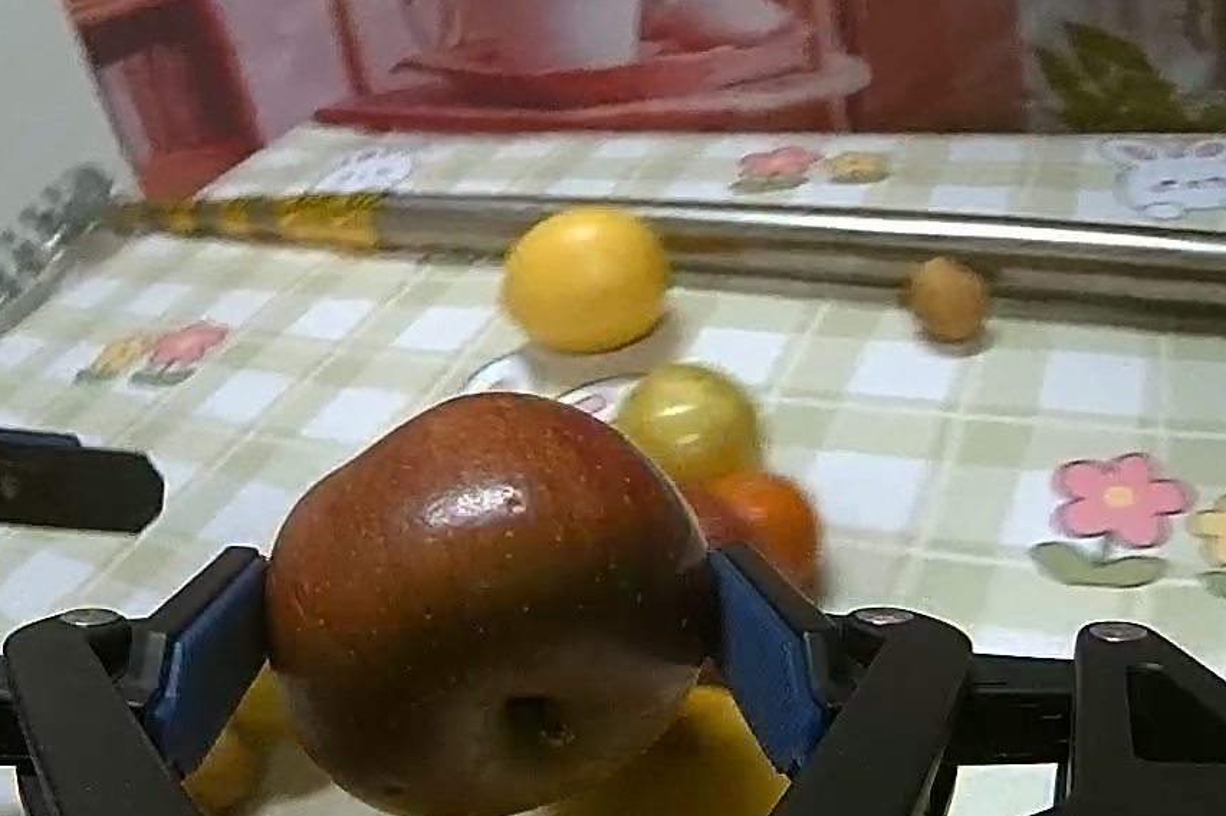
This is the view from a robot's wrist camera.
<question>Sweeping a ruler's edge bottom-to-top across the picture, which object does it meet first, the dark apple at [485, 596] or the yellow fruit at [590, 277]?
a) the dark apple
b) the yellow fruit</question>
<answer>a</answer>
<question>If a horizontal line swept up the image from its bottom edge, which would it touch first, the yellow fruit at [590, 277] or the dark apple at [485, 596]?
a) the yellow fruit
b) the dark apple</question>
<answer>b</answer>
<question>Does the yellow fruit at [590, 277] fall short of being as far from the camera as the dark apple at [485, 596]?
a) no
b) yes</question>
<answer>a</answer>
